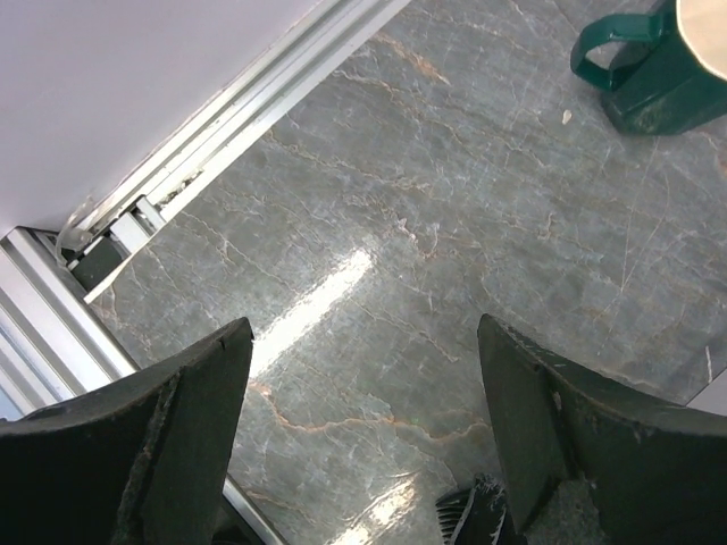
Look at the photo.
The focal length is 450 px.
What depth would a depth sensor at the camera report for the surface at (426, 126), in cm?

34.2 cm

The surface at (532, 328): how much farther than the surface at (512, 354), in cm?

22.0 cm

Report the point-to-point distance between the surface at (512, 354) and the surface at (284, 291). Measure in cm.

25.1 cm

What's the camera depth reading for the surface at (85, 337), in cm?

34.7 cm

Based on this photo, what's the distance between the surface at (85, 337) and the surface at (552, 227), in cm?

37.2 cm

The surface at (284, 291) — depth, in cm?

34.2 cm

